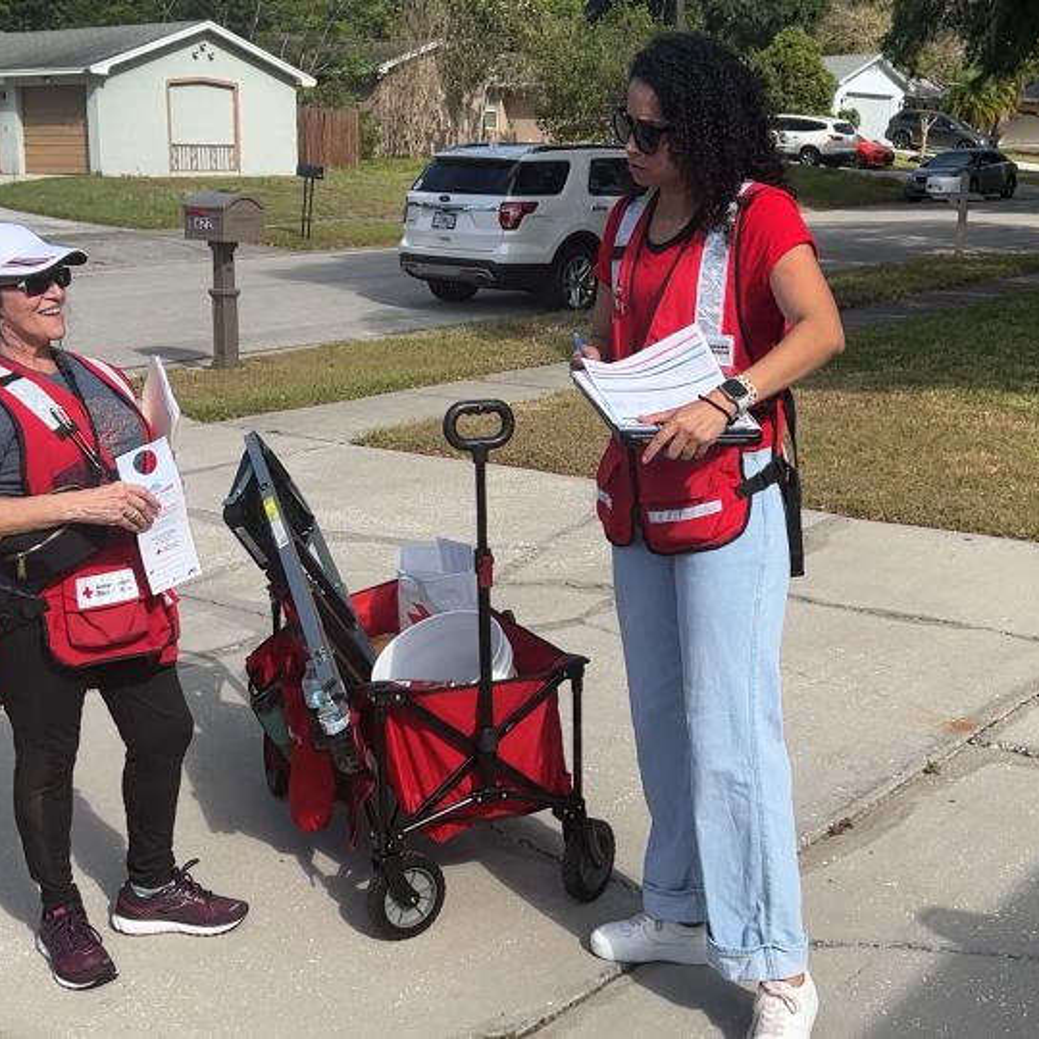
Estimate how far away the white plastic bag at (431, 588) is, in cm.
440.6
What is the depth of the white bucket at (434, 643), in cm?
408.2
